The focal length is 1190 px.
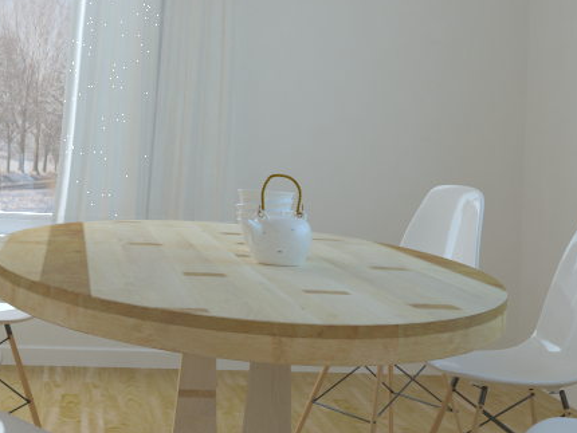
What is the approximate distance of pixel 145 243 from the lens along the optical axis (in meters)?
3.19

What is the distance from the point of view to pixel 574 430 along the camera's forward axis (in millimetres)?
2502

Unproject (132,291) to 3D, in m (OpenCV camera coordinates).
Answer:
(-0.29, 0.13, 2.22)

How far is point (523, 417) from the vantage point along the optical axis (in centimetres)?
480

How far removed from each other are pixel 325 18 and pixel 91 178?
128 centimetres

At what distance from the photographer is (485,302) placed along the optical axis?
2.36 meters

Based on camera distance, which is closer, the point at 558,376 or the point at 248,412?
the point at 248,412

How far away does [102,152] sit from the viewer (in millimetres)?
5133

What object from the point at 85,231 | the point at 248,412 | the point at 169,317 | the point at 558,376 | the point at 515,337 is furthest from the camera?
the point at 515,337

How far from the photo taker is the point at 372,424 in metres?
3.67

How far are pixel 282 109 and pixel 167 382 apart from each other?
1.29m

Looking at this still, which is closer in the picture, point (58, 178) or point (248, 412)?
point (248, 412)

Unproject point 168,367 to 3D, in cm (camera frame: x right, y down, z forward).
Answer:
(-53, 65, 535)

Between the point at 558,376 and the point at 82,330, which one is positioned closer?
the point at 82,330

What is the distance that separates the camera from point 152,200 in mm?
5196

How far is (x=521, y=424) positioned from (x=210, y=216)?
5.11 feet

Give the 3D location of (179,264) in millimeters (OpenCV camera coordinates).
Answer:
(-246, 105, 2714)

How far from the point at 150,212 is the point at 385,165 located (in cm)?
110

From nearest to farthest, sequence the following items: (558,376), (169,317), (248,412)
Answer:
(169,317) → (248,412) → (558,376)

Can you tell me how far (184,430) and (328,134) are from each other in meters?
2.07

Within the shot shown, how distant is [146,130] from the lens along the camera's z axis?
5145mm

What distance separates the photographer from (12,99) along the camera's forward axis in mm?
5240

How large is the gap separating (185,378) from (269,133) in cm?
192
